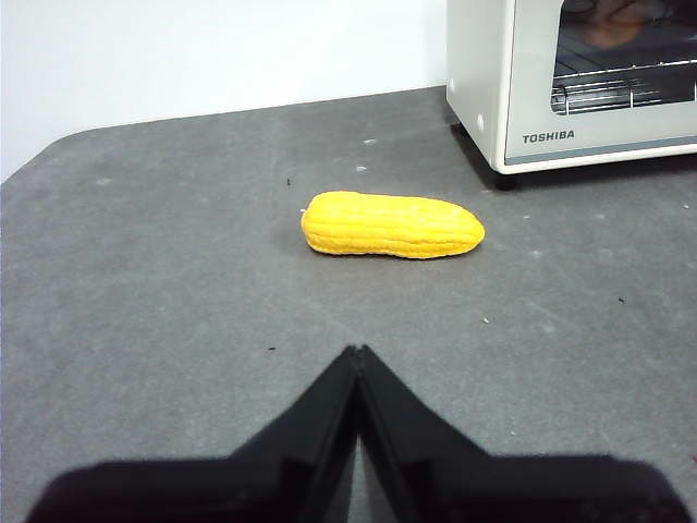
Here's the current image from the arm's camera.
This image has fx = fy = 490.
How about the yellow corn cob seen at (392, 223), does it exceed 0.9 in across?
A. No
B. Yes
B.
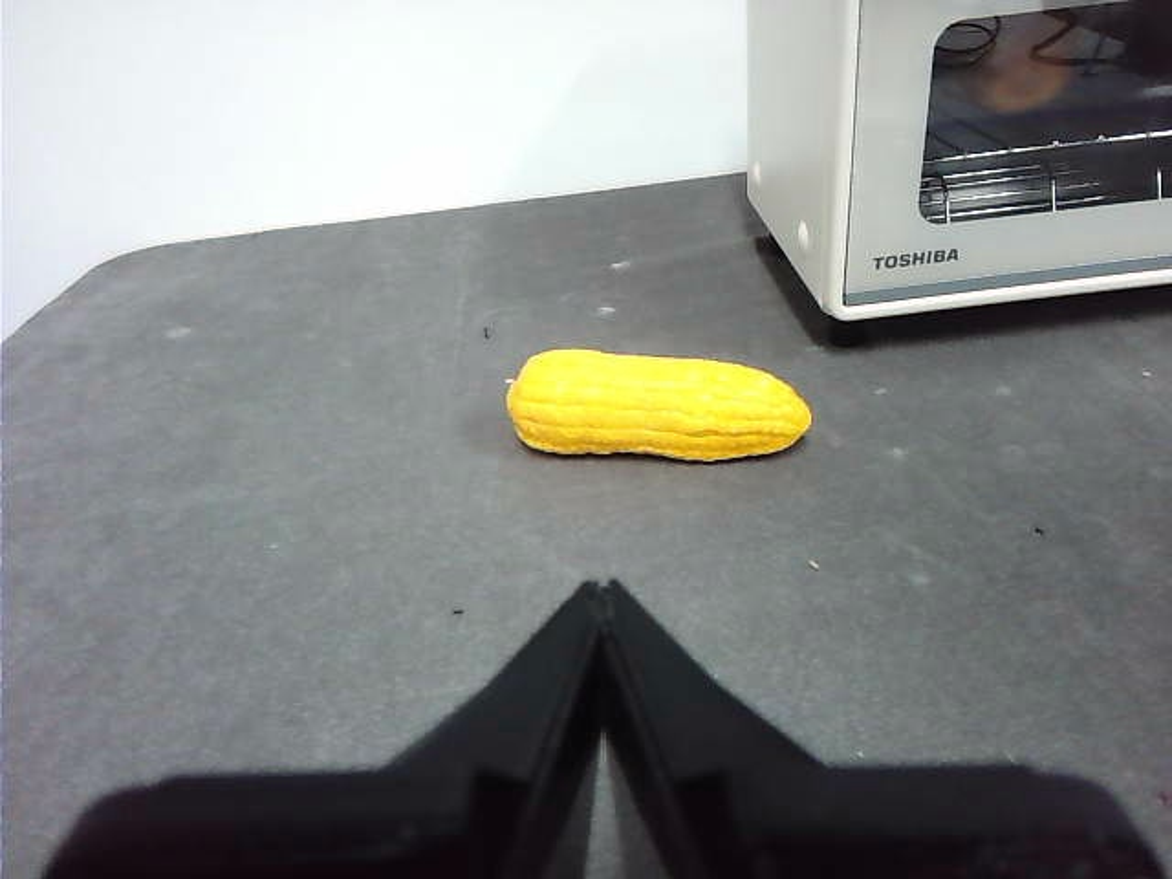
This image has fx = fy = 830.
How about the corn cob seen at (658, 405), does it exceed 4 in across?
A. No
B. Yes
A.
